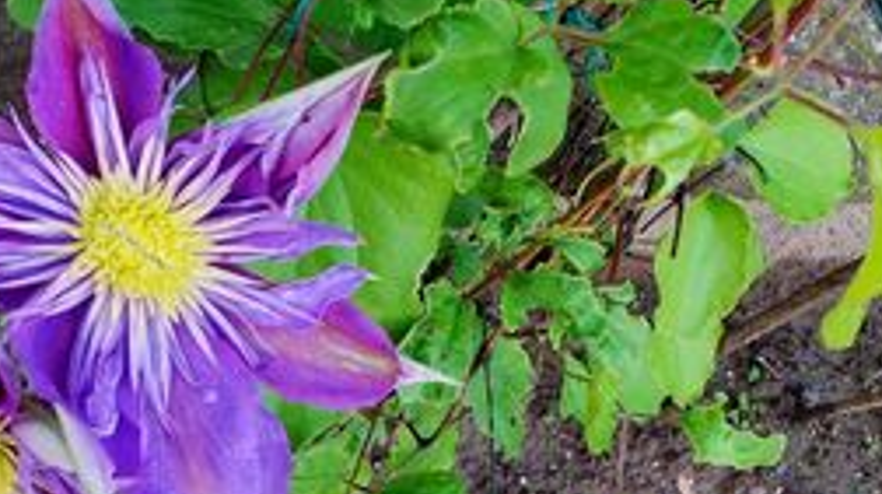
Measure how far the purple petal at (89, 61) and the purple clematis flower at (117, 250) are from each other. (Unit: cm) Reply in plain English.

The distance from the purple petal at (89, 61) to the purple clematis flower at (117, 250) is 4cm.

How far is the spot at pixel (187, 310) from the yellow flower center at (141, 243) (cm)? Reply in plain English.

The spot at pixel (187, 310) and the yellow flower center at (141, 243) sit about 2cm from each other.

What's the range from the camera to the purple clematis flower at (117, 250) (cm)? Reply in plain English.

The camera is separated from the purple clematis flower at (117, 250) by 56cm.

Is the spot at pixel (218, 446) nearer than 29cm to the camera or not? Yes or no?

No

